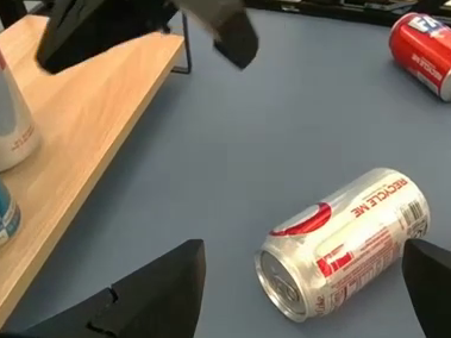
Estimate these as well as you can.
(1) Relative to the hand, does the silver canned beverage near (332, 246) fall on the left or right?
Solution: right
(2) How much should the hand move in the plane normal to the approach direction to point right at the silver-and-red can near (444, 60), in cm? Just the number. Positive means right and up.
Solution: 18.6, 4.5
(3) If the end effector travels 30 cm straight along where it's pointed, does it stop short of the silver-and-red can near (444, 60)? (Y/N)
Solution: Y
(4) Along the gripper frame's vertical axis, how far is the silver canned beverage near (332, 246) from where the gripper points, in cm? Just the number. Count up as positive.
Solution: -5.7
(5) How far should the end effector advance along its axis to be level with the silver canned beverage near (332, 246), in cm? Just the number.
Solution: 11.1
